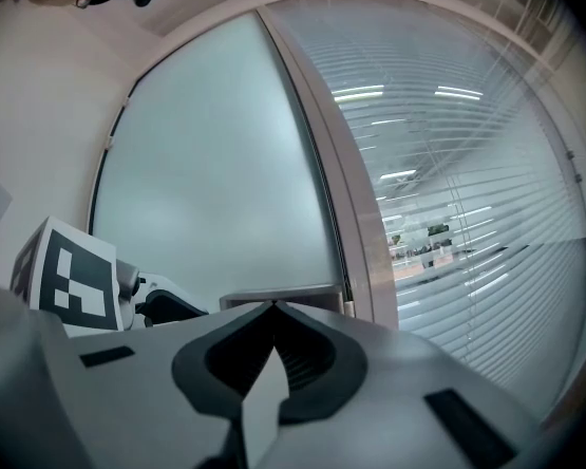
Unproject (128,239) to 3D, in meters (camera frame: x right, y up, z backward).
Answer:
(-0.434, -0.022, -0.298)

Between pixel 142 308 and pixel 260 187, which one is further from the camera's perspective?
pixel 260 187

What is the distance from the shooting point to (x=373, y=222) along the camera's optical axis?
193 millimetres

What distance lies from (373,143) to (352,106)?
83mm

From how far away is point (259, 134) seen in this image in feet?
0.85

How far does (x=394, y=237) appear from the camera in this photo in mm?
204

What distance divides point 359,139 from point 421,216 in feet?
0.48

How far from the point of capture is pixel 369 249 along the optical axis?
0.19 metres

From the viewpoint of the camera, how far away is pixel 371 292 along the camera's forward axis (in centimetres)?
18.9

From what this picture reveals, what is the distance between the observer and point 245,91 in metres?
0.28

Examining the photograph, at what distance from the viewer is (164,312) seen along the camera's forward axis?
0.15 m

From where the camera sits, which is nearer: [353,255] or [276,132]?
[353,255]

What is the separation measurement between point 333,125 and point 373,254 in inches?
7.72

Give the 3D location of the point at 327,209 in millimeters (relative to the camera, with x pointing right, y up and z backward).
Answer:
(51, 35, -228)

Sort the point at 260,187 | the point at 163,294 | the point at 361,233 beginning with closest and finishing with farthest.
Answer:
1. the point at 163,294
2. the point at 361,233
3. the point at 260,187

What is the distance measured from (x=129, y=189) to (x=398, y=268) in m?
0.66

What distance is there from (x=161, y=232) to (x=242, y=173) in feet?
0.73

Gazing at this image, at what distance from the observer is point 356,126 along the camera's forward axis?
0.22m

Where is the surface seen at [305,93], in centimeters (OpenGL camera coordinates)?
(2.9, 25.4, -22.8)

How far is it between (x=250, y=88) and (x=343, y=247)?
394mm

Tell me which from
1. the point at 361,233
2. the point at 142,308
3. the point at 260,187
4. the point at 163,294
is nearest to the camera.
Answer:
the point at 142,308

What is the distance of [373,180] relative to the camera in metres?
0.21
